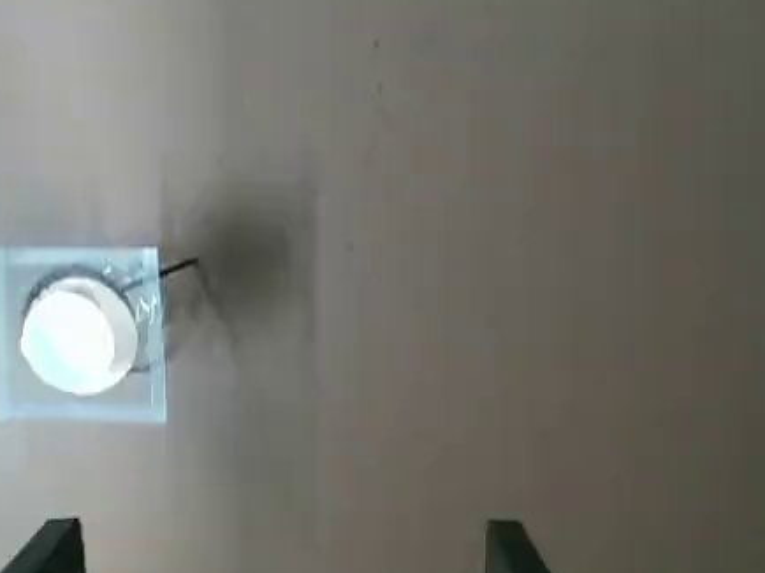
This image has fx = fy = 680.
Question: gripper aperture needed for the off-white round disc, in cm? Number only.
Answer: 7.9

